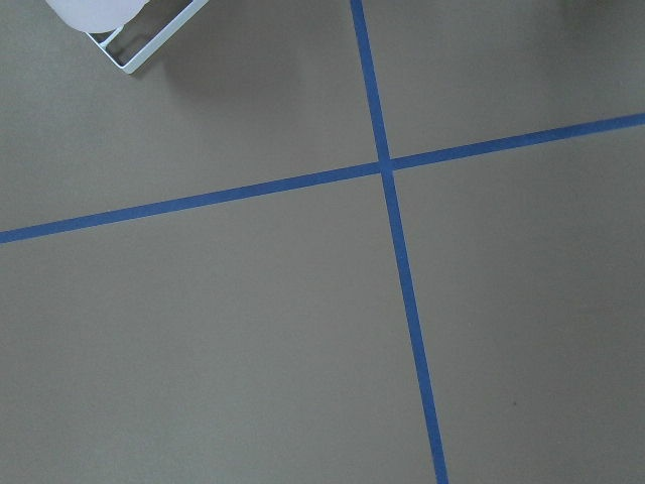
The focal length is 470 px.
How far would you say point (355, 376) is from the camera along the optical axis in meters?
0.411

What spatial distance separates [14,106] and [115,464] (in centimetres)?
33.6

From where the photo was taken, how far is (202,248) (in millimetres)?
415

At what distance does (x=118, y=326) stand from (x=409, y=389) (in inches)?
10.42

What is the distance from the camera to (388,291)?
40.9 centimetres

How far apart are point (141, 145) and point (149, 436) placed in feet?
0.852

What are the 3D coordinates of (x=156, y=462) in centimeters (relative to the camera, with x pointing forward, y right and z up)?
(41.9, -14.9, -19.6)

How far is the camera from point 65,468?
0.423 m

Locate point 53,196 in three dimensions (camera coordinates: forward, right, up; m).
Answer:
(0.420, -0.241, 0.043)

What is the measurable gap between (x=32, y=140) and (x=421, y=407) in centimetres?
42.0

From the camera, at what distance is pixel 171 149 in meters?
0.415

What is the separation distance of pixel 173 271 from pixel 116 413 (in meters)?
0.139

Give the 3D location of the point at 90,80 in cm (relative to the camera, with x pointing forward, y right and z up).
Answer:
(41.7, -20.7, 14.6)

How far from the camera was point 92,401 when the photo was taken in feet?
1.381

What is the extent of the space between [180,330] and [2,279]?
0.558 ft

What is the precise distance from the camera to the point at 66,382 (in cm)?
42.2

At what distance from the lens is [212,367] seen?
0.416 m

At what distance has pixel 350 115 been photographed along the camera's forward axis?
40.8 cm
